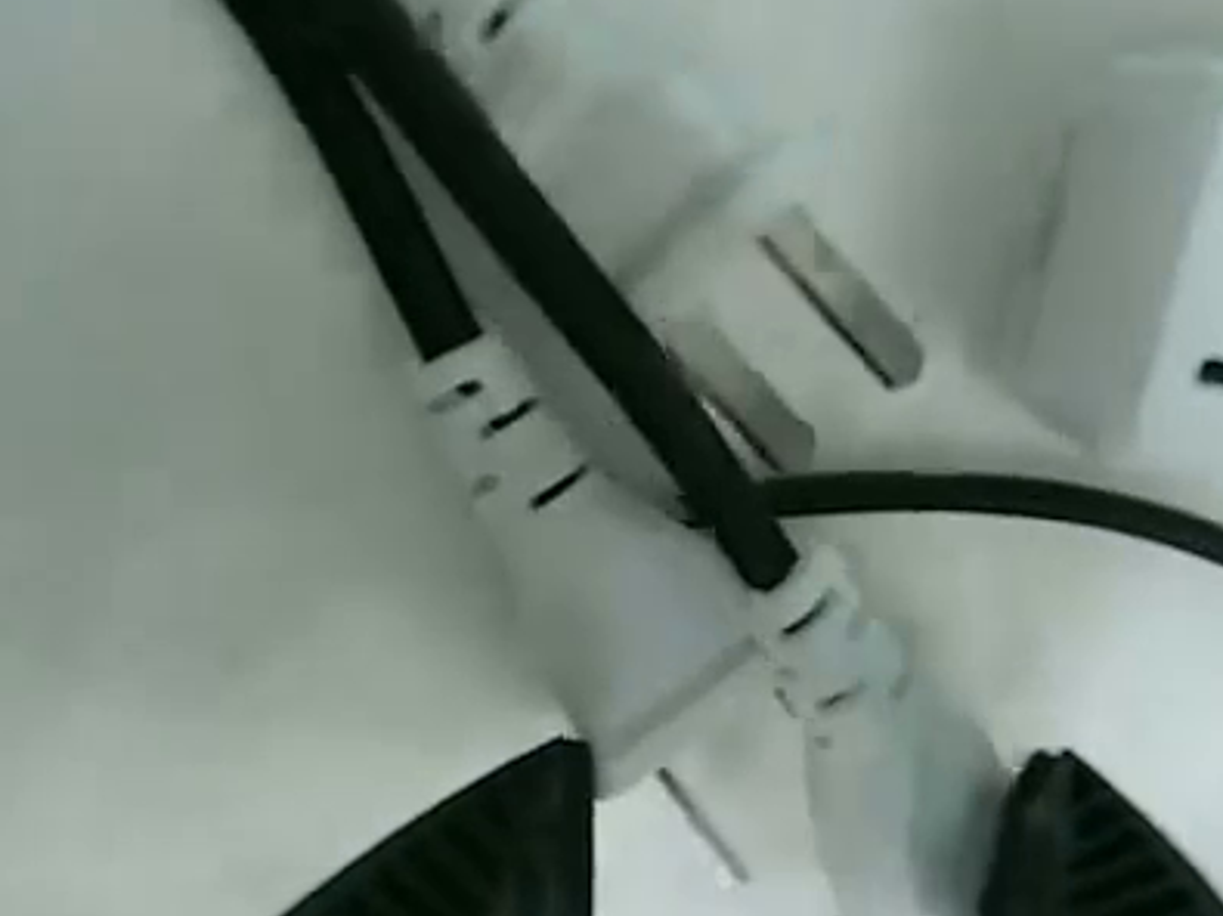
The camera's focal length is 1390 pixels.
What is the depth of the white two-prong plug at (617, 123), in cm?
11.3
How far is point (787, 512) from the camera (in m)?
0.127
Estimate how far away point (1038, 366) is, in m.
0.124
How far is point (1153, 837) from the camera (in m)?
0.114
